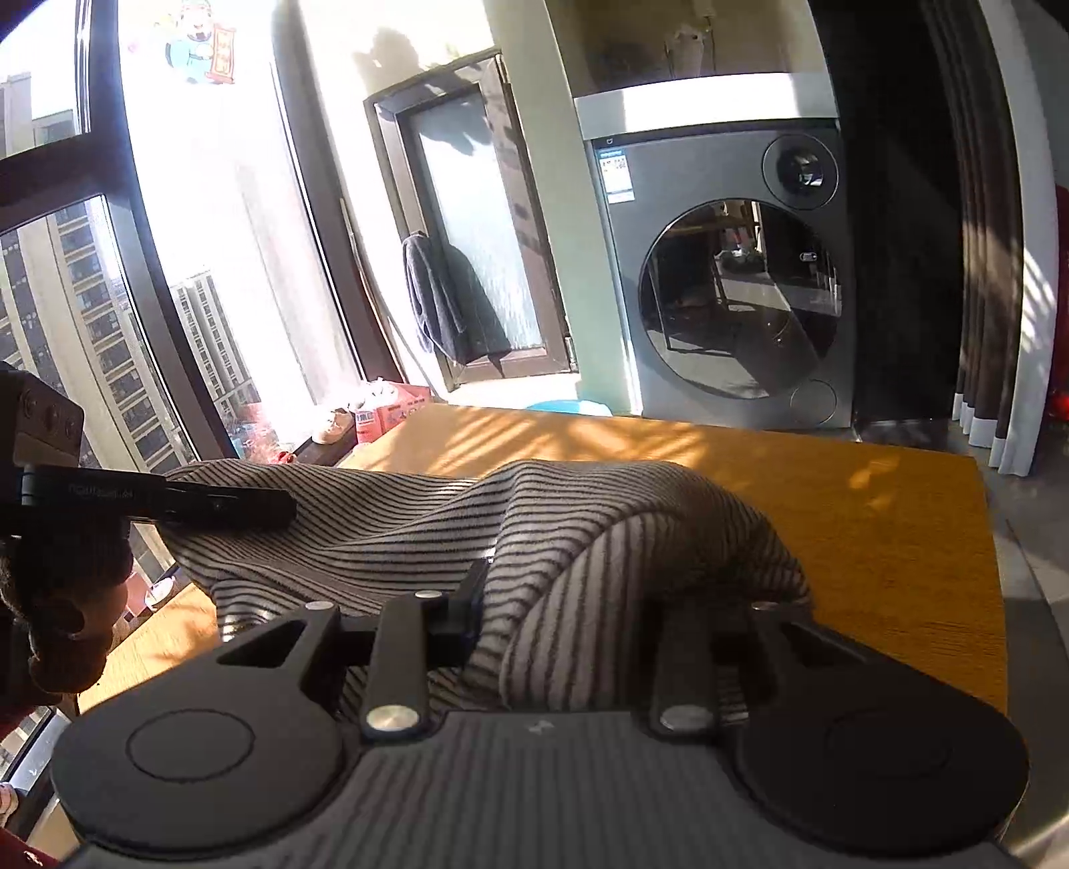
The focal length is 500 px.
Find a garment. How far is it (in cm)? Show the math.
Location: (432, 294)
Edges: (411, 305), (455, 294)
Size in the image = sqrt((455 - 411)^2 + (305 - 294)^2) = 45 px
True size: about 13.3 cm
Distance from the camera = focal length * true size / size in the image = 500 * 13.3 / 45 = 147.8 cm
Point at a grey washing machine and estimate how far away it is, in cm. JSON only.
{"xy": [725, 218], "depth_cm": 102.6}
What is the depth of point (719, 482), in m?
0.356
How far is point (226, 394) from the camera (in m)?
1.107
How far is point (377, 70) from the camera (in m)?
1.070
